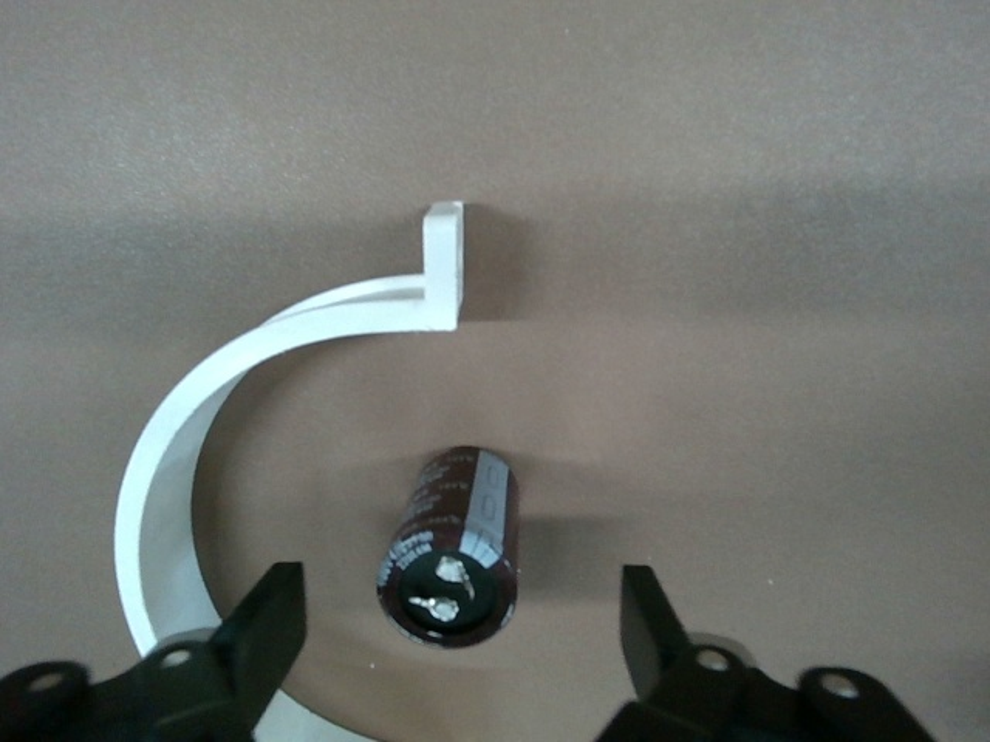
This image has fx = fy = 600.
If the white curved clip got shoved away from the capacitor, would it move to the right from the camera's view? No.
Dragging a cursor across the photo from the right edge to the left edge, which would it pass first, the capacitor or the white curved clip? The capacitor.
